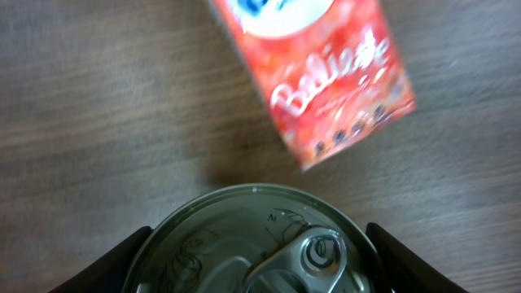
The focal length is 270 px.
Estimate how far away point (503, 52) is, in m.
0.122
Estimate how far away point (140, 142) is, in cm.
12.1
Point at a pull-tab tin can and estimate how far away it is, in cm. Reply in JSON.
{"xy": [257, 238], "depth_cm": 7.6}
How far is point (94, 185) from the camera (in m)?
0.127
